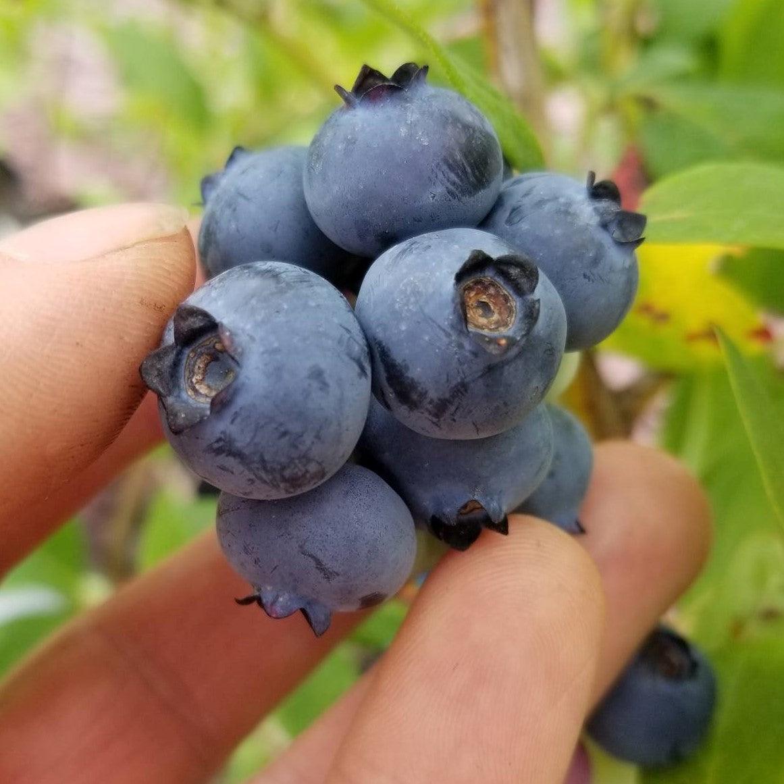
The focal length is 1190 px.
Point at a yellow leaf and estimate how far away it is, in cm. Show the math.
Location: (685, 310)
Edges: (602, 344), (753, 305)
Size in pixels = √((753 − 602)² + (344 − 305)²) = 156 px
Actual size ≈ 1.7 cm
Distance from the camera = focal length × actual size ÷ size in pixels = 1190 × 1.7 ÷ 156 = 13.0 cm
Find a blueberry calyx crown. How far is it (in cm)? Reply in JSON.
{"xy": [192, 369], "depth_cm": 9.0}
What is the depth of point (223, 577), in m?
0.147
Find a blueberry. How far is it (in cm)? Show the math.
Location: (263, 381)
Edges: (261, 496), (263, 263)
Size in pixels = √((263 − 261)² + (496 − 263)²) = 233 px
Actual size ≈ 1.7 cm
Distance from the camera = focal length × actual size ÷ size in pixels = 1190 × 1.7 ÷ 233 = 8.7 cm
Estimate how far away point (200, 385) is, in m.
0.090
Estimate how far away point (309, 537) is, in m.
0.096
